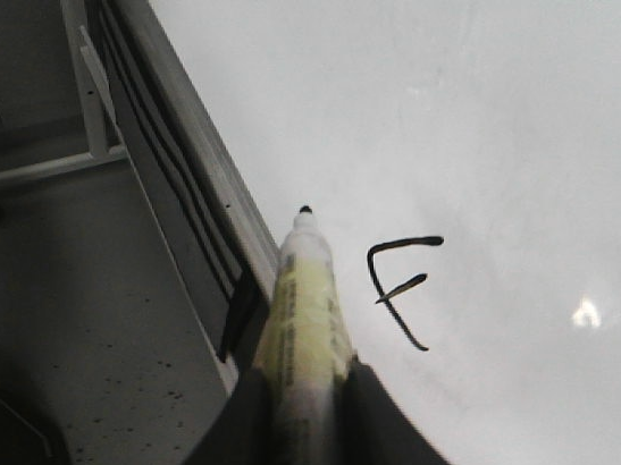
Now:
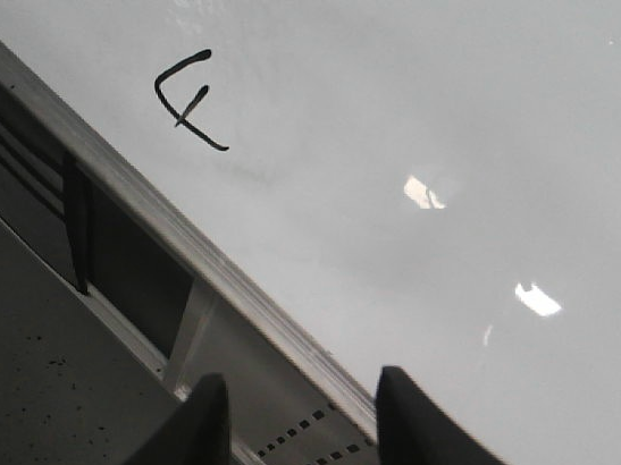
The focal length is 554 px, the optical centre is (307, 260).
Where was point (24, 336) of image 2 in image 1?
[156, 359]
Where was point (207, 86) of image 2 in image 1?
[425, 275]
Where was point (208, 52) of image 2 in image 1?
[439, 240]
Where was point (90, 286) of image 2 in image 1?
[229, 357]
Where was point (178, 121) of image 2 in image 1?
[381, 299]
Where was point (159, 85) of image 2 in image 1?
[373, 254]
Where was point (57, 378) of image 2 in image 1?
[169, 410]
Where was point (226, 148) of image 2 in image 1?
[425, 348]
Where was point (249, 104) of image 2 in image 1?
[468, 313]
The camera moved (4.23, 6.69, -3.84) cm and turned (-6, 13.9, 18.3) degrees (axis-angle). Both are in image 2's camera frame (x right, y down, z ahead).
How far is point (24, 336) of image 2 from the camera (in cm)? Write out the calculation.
In image 1: (156, 359)
Lens distortion: small
With the camera's turn undone = (156, 359) rotated by (6, -13.9, -18.3) degrees = (39, 375)
Parallax in y = 375 − 336 = 39 px
Pixels from centre = 375 − 260 = 115 px
Depth = (focal length × move down − pixels from centre × move ahead) ÷ parallax = (554 × 6.69 − 115 × (-3.84)) ÷ 39 = (3706.26 − (-441.6)) ÷ 39 = 4147.86 ÷ 39 = 106.4 cm
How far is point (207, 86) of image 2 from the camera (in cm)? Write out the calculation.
In image 1: (425, 275)
Lens distortion: small
With the camera's turn undone = (425, 275) rotated by (6, -13.9, -18.3) degrees = (281, 202)
Parallax in y = 202 − 86 = 116 px
Pixels from centre = 202 − 260 = -58 px
Depth = (focal length × move down − pixels from centre × move ahead) ÷ parallax = (554 × 6.69 − (-58) × (-3.84)) ÷ 116 = (3706.26 − 222.72) ÷ 116 = 3483.54 ÷ 116 = 30.0 cm
